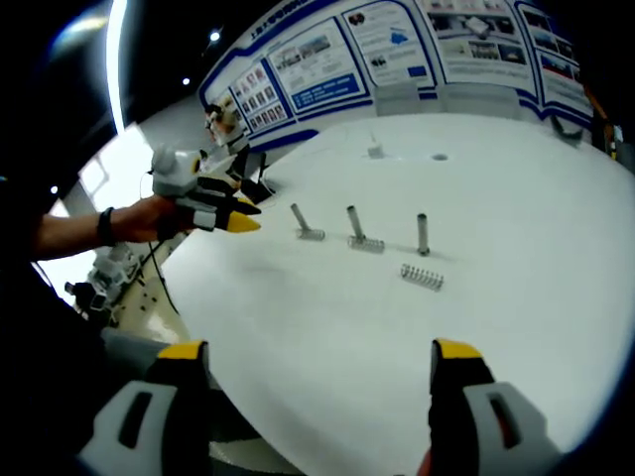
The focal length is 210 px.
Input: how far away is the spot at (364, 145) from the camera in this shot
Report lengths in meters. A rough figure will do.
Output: It's 0.62 m away.
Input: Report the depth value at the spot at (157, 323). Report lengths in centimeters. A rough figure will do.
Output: 156 cm or so.
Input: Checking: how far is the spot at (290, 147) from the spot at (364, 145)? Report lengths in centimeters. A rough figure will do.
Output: Best guess: 281 cm.
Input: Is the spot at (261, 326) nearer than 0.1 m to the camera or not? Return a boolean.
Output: false
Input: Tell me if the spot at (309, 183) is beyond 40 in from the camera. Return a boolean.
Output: false
